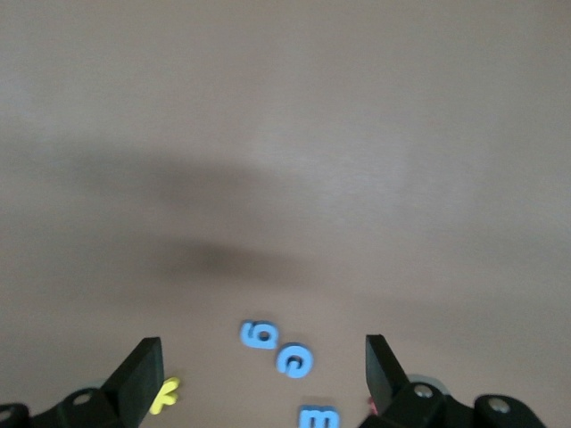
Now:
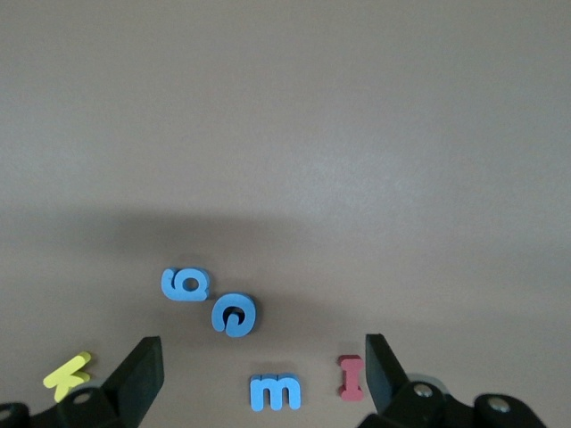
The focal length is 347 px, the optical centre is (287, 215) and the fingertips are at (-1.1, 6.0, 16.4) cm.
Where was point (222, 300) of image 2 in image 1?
[286, 350]
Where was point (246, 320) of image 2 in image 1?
[304, 366]
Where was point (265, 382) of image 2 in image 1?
[312, 412]
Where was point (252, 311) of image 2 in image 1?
[308, 359]
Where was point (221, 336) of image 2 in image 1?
[284, 376]
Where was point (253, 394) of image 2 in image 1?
[302, 421]
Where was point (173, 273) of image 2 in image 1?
[251, 326]
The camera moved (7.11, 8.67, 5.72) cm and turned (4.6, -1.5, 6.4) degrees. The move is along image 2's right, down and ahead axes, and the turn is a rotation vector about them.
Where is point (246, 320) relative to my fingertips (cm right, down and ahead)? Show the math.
Same point in image 1: (304, 366)
Lens distortion: small
Without the rotation = (304, 366) rotated by (-4.6, 1.5, -6.4) degrees = (333, 397)
Parallax in x = 333 - 246 = 87 px
Pixels from centre = 333 - 287 = 46 px
Depth = (focal length · move right - pixels from centre · move ahead) / parallax = (347 · 7.11 - 46 · 5.72) / 87 = (2467.17 - 263.12) / 87 = 2204.05 / 87 = 25.3 cm
Right of the camera = (x - centre x) · depth / focal length = (246 - 287) · 25.3 / 347 = -3.0 cm
Down from the camera = (y - centre y) · depth / focal length = (320 - 215) · 25.3 / 347 = 7.7 cm
From the fingertips = (right, down, depth) - fingertips = (-3.0, 7.7, 25.3) - (-1.1, 6.0, 16.4) = (-1.9, 1.7, 8.9) cm
If I closed now, would that point be between the fingertips? no
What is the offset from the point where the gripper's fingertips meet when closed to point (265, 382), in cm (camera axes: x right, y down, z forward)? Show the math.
Same point in image 1: (312, 412)
Lens distortion: small
Without the rotation = (312, 412) rotated by (-4.6, 1.5, -6.4) degrees = (347, 446)
Parallax in x = 347 - 265 = 82 px
Pixels from centre = 347 - 287 = 60 px
Depth = (focal length · move right - pixels from centre · move ahead) / parallax = (347 · 7.11 - 60 · 5.72) / 82 = (2467.17 - 343.2) / 82 = 2123.97 / 82 = 25.9 cm
Right of the camera ≈ -1.6 cm
Down from the camera ≈ 12.7 cm
From the fingertips = (right, down, depth) - fingertips = (-1.6, 12.7, 25.9) - (-1.1, 6.0, 16.4) = (-0.5, 6.7, 9.5) cm
If I closed now, would that point be between the fingertips? no
